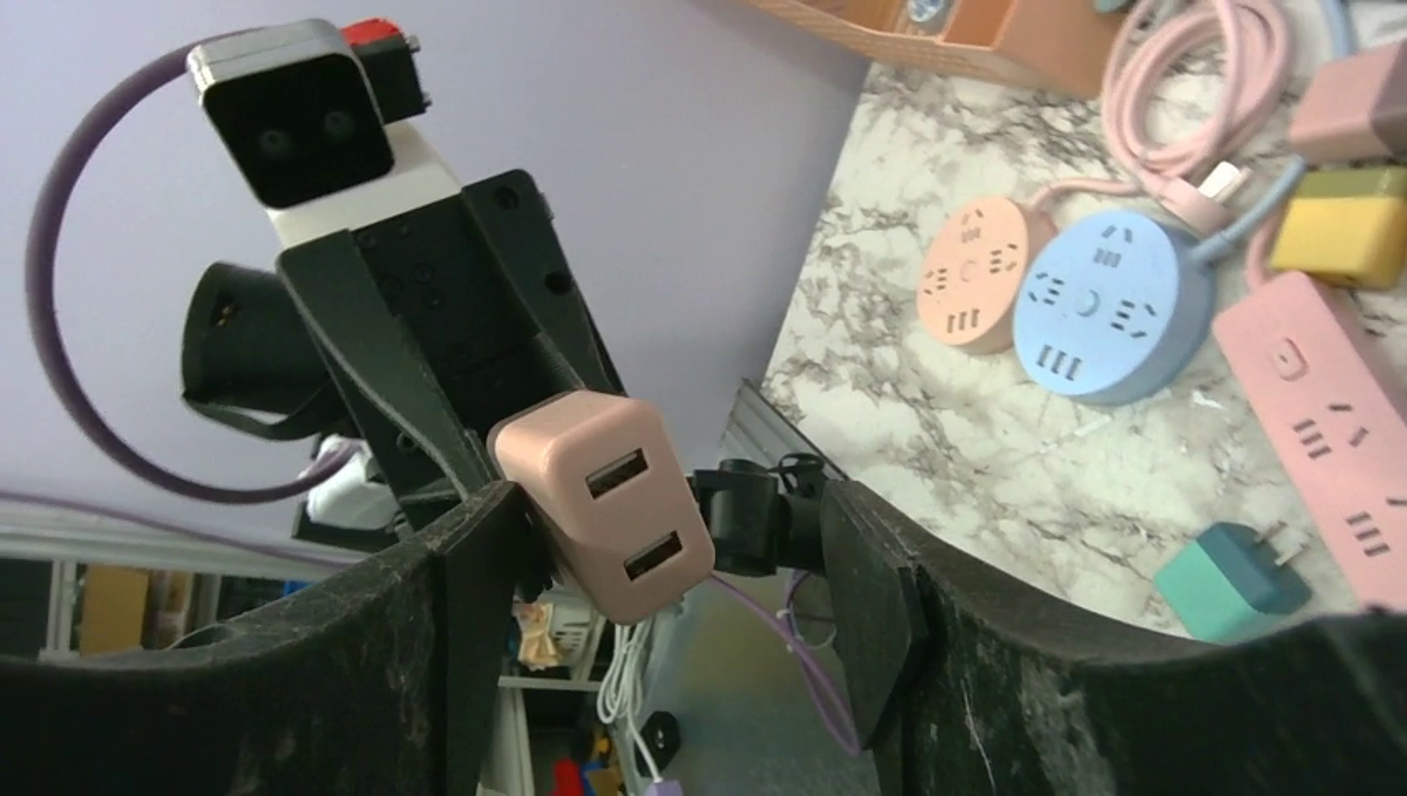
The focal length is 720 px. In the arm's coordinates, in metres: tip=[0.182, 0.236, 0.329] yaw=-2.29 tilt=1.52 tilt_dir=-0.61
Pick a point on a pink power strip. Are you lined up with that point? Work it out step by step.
Pink power strip: pixel (1316, 377)
Spot straight below the gripper: (675, 491)
Offset right in the image: about 0.015 m
Offset up in the image: about 0.102 m
Image right, in the arm's axes = (cos(yaw), sin(yaw)) = (cos(-2.29), sin(-2.29)) = (-0.659, -0.752)
Image up, in the arm's axes = (-sin(yaw), cos(yaw)) = (0.752, -0.659)
Move = offset right * image right + offset up * image up = 0.015 * (-0.659, -0.752) + 0.102 * (0.752, -0.659) = (0.067, -0.078) m
New position = tip + move = (0.182, 0.236) + (0.067, -0.078) = (0.249, 0.158) m
Length of the move = sqrt(0.067^2 + (-0.078)^2) = 0.103 m
Lined up (within 0.02 m)? 0.103 >= 0.02, so no
